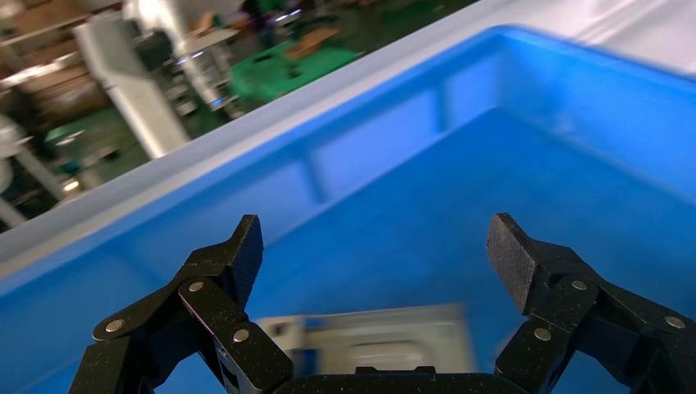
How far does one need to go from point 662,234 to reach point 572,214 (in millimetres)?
45

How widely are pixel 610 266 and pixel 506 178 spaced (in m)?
0.081

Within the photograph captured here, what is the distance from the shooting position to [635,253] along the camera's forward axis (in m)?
0.196

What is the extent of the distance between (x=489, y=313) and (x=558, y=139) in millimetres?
152

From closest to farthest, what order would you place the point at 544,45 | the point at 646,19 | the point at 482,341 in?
1. the point at 482,341
2. the point at 544,45
3. the point at 646,19

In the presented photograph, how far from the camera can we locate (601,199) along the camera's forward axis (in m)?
0.223

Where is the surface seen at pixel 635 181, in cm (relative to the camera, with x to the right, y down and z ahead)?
(18.3, -1.3, 22.6)

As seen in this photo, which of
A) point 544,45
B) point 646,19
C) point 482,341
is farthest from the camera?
point 646,19

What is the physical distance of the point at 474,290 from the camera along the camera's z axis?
0.198m

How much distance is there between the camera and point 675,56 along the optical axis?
36.3cm

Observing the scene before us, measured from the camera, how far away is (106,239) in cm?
19.0

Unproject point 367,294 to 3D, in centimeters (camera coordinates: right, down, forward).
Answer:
(1.1, 5.4, 20.9)

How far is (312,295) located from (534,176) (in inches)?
6.65

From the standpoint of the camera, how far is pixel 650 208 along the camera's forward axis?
0.212m

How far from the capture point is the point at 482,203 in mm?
237

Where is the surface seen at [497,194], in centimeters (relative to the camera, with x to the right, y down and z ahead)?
(10.0, -0.4, 24.0)

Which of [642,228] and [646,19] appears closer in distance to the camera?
[642,228]

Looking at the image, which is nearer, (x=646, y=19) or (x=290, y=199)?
(x=290, y=199)

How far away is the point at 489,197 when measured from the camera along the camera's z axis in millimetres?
239

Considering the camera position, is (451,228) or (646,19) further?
(646,19)

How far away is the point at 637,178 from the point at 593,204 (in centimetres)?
3.7

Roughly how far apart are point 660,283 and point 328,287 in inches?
6.96

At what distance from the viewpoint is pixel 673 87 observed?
19.4 cm
